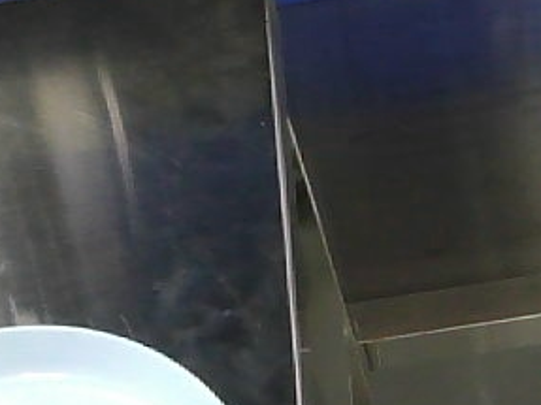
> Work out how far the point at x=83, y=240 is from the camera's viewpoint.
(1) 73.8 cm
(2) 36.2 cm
2
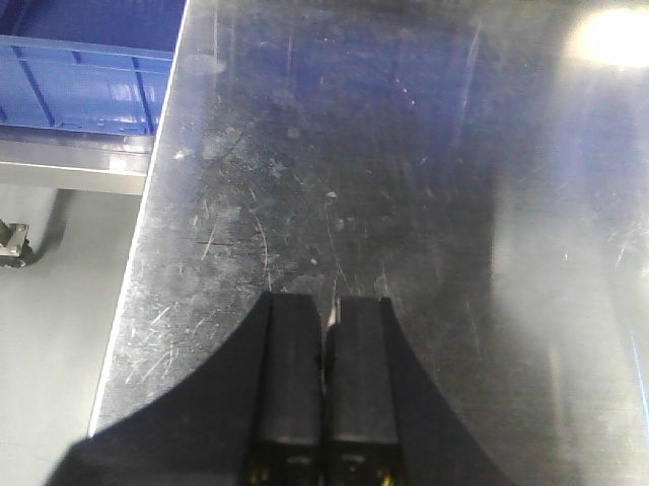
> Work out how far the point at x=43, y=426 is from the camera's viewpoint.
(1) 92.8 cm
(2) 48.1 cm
1
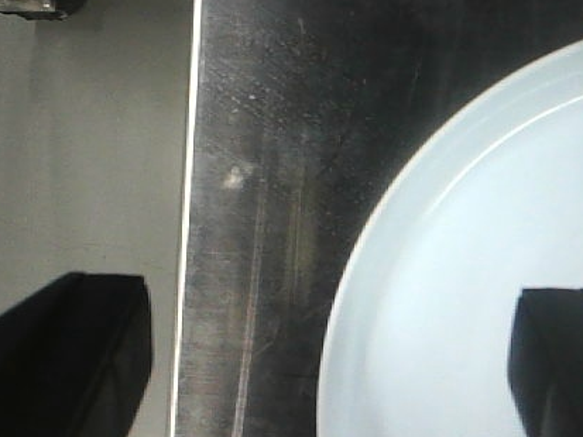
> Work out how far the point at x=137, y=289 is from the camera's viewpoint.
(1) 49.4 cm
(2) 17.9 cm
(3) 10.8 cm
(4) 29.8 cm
3
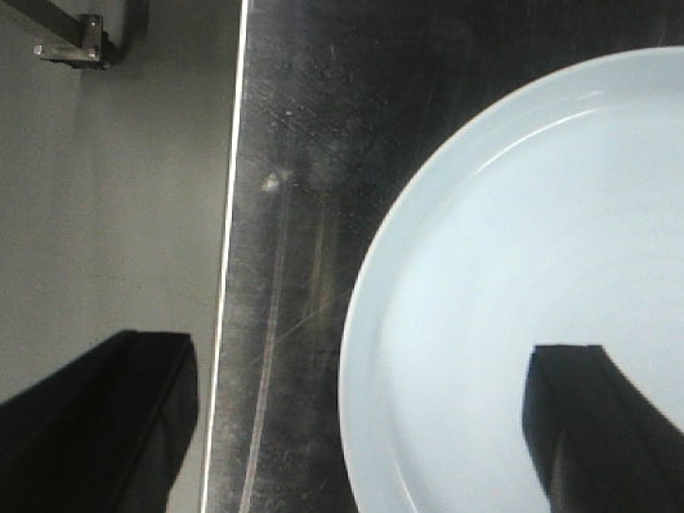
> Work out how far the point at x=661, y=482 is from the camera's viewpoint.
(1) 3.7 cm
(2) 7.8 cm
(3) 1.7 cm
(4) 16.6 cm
2
